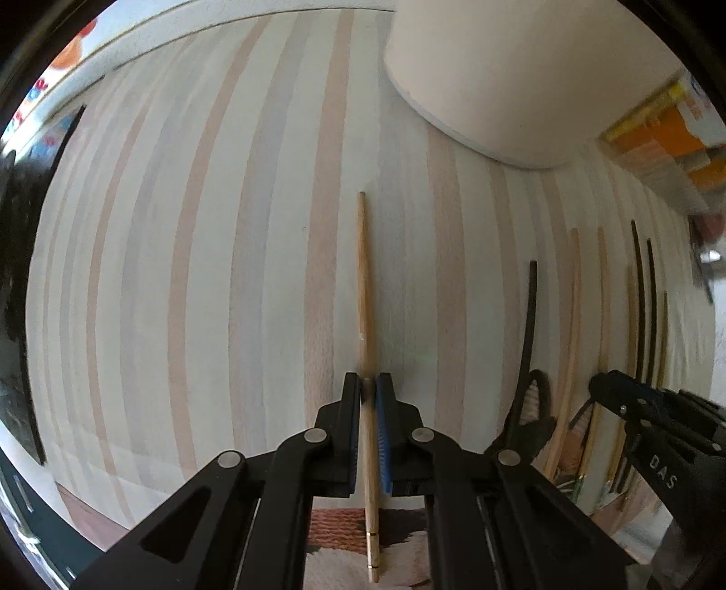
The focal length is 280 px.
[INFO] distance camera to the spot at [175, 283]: 14.3 cm
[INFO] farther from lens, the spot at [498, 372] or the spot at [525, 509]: the spot at [498, 372]
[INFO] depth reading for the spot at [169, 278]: 14.3 cm
